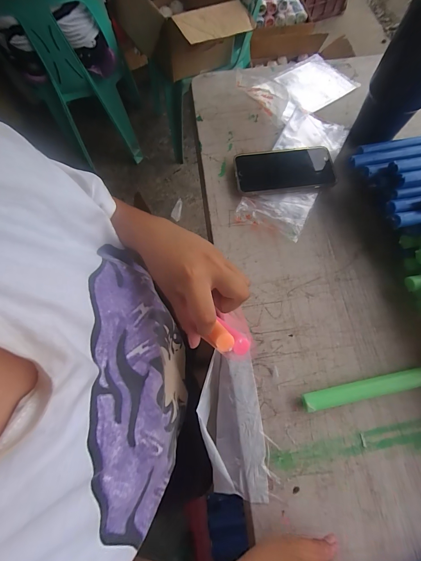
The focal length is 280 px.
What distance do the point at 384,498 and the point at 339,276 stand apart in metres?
0.245

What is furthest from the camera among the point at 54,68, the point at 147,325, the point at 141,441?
the point at 54,68

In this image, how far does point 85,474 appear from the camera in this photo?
209 mm

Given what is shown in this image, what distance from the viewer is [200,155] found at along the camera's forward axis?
46.1cm

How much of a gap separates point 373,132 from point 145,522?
0.572 metres

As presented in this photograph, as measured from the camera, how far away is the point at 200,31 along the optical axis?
2.440 ft

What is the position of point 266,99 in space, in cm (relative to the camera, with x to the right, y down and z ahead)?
(9.5, -31.3, 43.4)

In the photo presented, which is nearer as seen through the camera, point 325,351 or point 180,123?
point 325,351

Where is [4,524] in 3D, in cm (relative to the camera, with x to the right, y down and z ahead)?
(-11.1, 12.8, 16.8)

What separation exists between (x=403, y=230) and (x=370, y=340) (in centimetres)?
15.6

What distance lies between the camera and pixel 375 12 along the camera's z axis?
1653 mm

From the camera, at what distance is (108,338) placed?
25.7 cm

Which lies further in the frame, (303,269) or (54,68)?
(54,68)

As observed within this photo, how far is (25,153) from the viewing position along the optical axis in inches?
8.57

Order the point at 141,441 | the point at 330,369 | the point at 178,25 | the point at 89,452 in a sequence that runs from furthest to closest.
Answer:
the point at 178,25 > the point at 330,369 > the point at 141,441 > the point at 89,452

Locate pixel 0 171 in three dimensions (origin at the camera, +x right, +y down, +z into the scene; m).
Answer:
(-0.159, -0.084, 0.200)

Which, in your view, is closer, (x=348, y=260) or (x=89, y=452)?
(x=89, y=452)

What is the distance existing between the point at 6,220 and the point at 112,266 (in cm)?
10.0

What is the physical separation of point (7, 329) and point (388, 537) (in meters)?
0.406

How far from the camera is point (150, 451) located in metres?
0.272

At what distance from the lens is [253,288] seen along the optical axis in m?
0.390

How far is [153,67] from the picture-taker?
1196mm

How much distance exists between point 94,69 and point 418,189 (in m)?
1.056
